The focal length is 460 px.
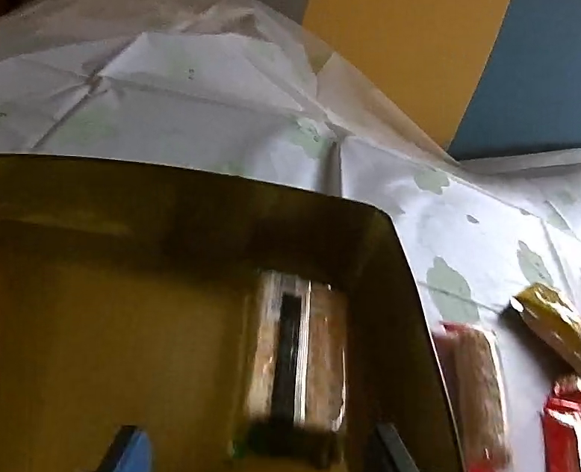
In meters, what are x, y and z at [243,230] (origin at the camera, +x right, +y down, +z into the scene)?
(-0.026, -0.003, 0.260)

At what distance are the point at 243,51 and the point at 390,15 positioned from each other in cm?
42.4

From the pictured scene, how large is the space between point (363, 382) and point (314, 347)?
3.6 cm

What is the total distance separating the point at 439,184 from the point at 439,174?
2.1 cm

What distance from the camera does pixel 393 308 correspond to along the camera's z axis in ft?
0.725

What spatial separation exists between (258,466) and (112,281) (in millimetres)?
124

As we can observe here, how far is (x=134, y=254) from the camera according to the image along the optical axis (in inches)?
9.88

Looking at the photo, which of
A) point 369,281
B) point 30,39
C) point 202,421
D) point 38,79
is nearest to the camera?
point 202,421

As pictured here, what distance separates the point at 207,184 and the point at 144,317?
0.256 feet

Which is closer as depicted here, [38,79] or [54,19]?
[38,79]

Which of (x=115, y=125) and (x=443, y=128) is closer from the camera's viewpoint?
(x=115, y=125)

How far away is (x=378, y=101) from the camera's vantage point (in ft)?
2.798

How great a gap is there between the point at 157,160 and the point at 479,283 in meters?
0.260

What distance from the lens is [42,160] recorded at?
224 mm

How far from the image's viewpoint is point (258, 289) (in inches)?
9.05

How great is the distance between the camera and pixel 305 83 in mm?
724

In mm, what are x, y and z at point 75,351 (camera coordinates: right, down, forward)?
(-103, 53, 197)

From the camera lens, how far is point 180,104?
0.396 meters

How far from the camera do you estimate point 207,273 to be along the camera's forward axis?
25.5 centimetres

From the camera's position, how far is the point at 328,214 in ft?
0.840

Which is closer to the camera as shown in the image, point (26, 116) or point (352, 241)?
point (352, 241)

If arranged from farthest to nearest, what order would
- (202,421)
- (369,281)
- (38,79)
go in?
(38,79), (369,281), (202,421)

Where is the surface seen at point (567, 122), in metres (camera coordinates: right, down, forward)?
(0.622, -0.280, 0.882)
